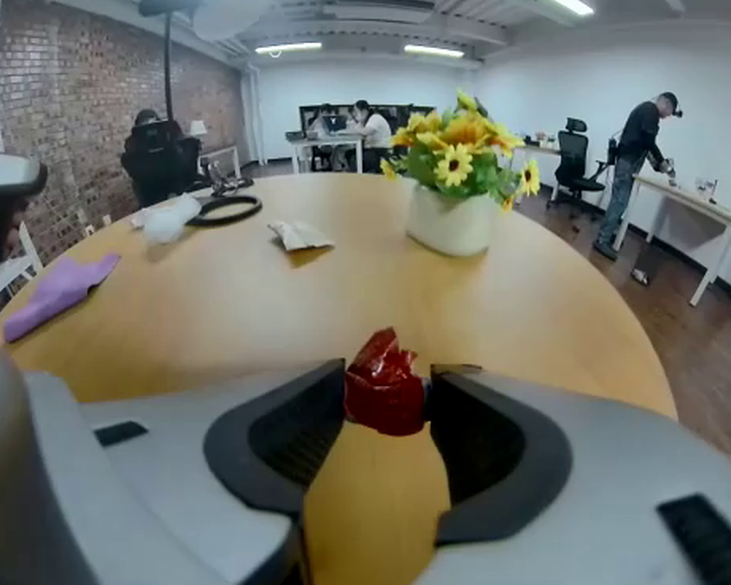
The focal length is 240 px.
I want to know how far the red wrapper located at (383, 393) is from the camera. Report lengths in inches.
Somewhere near 4.0 in.
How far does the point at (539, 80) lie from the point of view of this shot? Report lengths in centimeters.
259.3 cm or so.
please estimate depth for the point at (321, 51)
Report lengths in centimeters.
378.5 cm or so.
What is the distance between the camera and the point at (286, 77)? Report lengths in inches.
171.2 in, roughly.
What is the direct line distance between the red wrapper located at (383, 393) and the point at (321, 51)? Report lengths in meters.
It's about 6.618 m.
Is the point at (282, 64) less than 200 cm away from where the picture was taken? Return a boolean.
False
